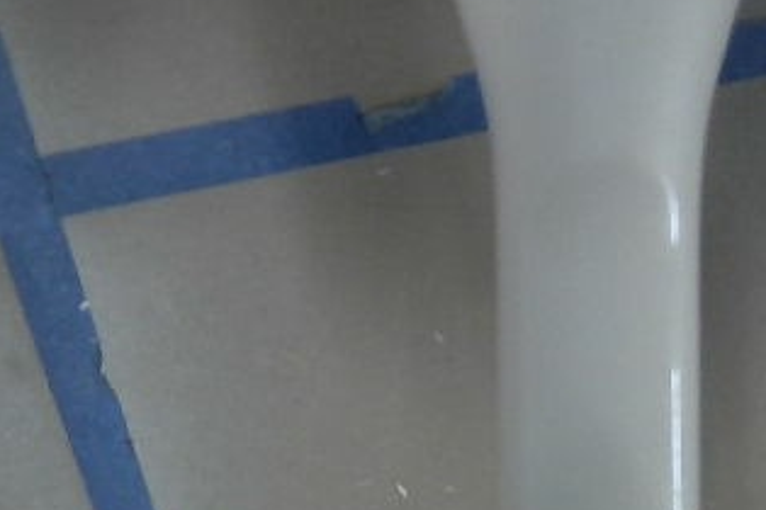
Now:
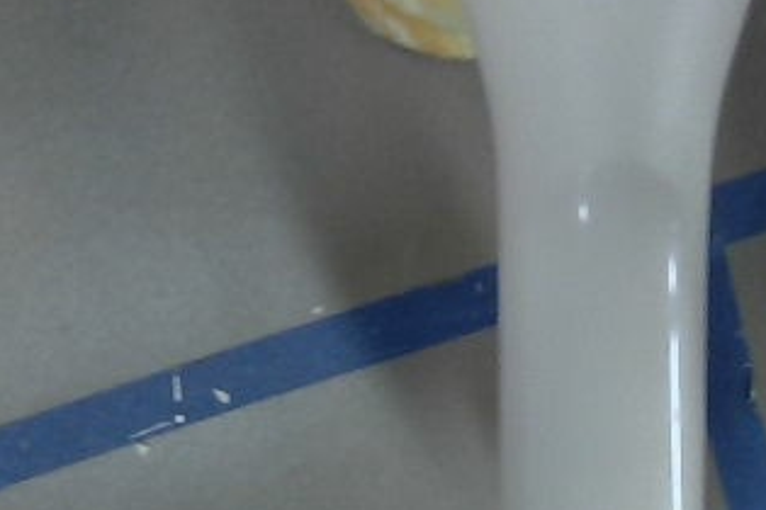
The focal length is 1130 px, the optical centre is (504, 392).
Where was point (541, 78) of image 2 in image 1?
moved
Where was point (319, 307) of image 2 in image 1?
out of view
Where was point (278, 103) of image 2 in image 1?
out of view
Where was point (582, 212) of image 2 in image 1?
moved
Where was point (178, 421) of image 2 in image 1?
out of view
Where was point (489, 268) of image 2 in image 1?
out of view
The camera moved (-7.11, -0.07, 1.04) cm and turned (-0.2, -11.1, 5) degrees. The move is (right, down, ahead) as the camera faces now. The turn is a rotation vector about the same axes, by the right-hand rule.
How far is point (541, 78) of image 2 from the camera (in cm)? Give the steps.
In image 1: it moved, so can't triangulate
Estimated depth: about 11.6 cm
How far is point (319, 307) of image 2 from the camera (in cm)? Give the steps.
In image 1: out of view, so can't triangulate
Estimated depth: about 17.4 cm
